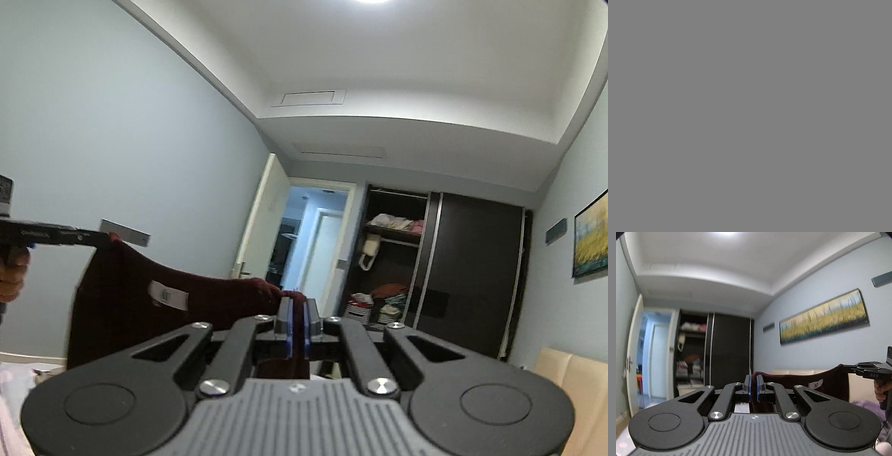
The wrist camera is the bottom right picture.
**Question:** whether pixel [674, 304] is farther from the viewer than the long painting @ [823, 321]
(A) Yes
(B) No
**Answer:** A

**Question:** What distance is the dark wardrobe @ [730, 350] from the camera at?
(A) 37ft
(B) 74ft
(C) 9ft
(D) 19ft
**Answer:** C

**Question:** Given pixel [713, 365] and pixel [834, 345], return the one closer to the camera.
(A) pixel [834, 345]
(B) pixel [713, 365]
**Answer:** A

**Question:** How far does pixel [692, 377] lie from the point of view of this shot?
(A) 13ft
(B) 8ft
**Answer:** B

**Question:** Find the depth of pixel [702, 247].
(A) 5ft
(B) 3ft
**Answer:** A

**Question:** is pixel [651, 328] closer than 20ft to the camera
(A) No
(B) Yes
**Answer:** B

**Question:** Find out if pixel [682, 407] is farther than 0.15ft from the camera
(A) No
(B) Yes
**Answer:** B

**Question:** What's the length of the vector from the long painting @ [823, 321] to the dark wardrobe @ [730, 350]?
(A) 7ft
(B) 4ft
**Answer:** A

